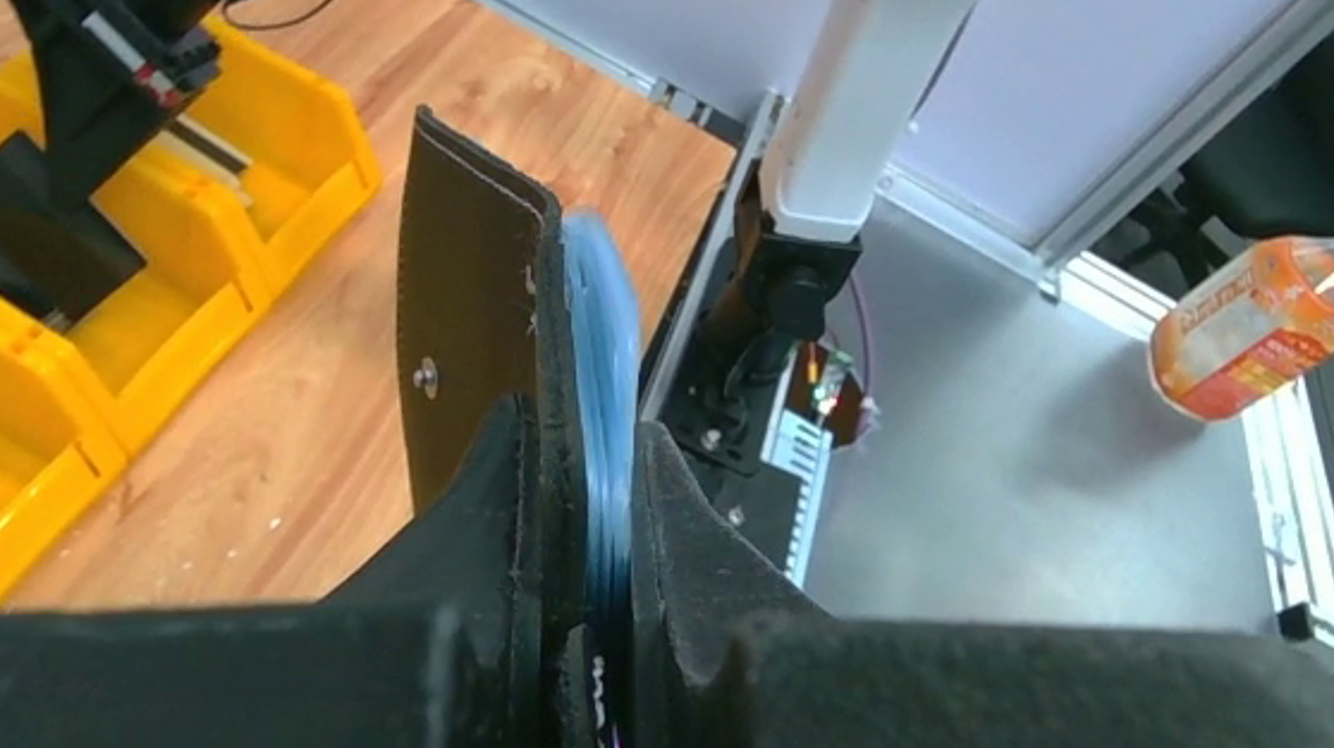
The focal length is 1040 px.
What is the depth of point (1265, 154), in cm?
220.3
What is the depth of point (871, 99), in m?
0.509
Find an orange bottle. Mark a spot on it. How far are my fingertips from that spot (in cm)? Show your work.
Where the fingertips would meet: at (594, 428), depth ≈ 14.9 cm
Orange bottle: at (1268, 319), depth ≈ 78.7 cm
Forward = object depth - fingertip depth = 78.7 - 14.9 = 63.8 cm
Right of the fingertips ≈ 51.6 cm
Down from the fingertips ≈ -0.4 cm
Distance = sqrt(forward^2 + right^2 + down^2) = sqrt(63.8^2 + 51.6^2 + (-0.4)^2) = 82.1 cm
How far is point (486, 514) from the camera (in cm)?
10.0
